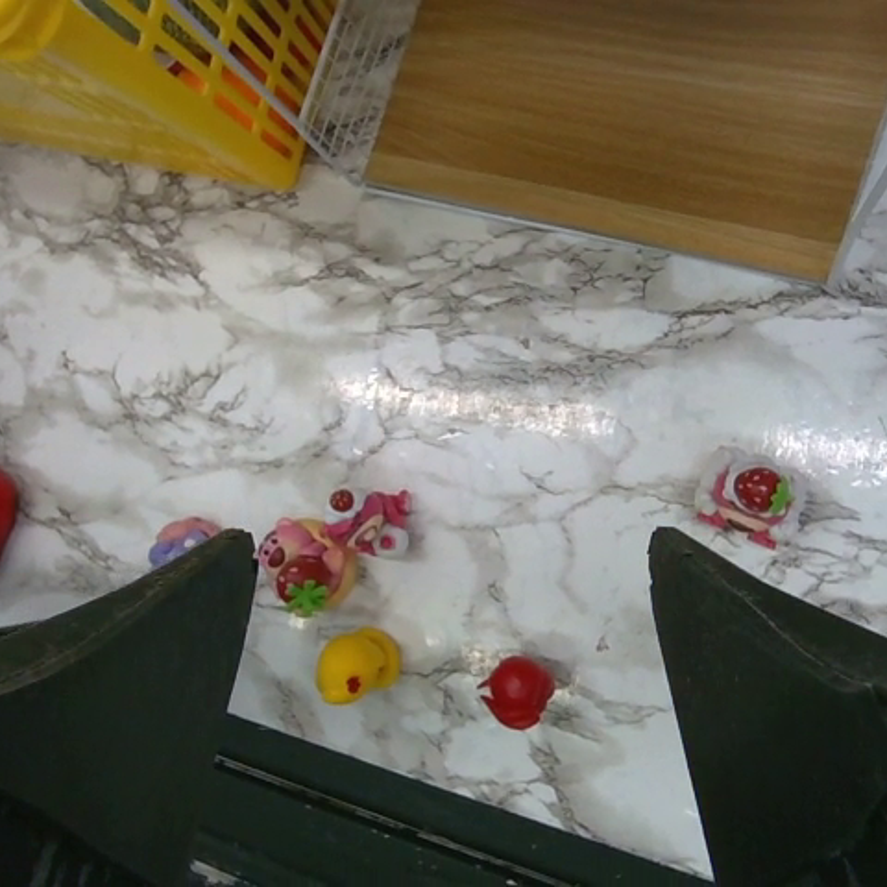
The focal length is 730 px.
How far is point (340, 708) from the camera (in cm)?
46.1
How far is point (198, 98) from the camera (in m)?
0.38
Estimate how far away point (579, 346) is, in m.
0.43
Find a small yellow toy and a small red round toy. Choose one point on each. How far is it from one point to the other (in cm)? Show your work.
Small yellow toy: at (359, 660), depth ≈ 40.9 cm
Small red round toy: at (520, 684), depth ≈ 38.1 cm
Offset in the image plane ≈ 8.9 cm
Depth offset = 40.9 − 38.1 = 2.8 cm
Distance = √(offset in the image plane² + depth offset²) = √(8.9² + 2.8²) = 9.3 cm
